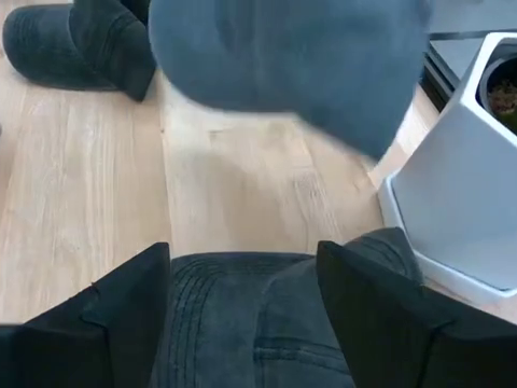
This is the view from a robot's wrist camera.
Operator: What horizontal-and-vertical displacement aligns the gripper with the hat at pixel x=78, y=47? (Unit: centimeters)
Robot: 14.7 cm left / 7.5 cm up
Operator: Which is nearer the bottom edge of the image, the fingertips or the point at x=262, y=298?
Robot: The point at x=262, y=298
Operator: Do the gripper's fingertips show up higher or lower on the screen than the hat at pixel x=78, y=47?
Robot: Lower
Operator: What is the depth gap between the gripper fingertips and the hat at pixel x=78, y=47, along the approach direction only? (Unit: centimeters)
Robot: About 29.4 cm
